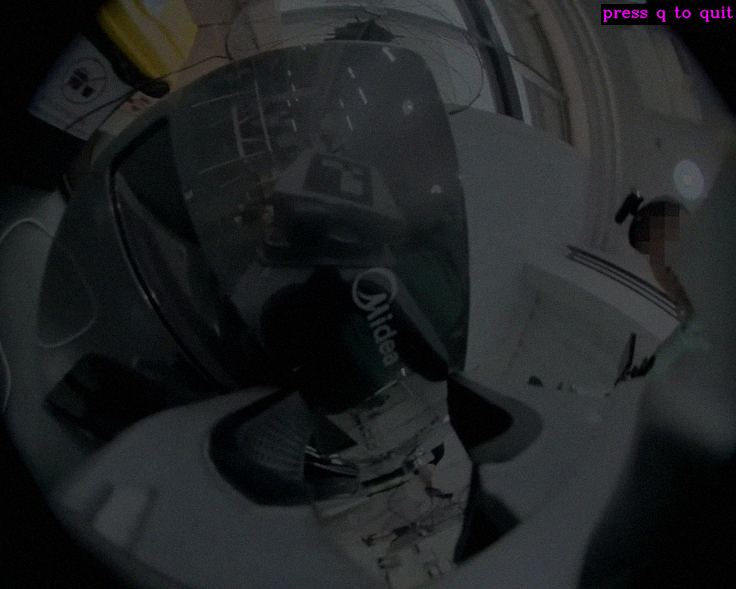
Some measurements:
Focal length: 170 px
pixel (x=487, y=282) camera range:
48.7 inches
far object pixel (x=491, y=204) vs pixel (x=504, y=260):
Pixel (x=504, y=260)
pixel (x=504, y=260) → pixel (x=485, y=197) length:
21.8 inches
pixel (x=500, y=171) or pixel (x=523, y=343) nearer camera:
Pixel (x=500, y=171)
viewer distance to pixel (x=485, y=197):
35.5 inches
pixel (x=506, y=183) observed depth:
35.1 inches
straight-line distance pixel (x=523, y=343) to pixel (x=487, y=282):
40.9 inches
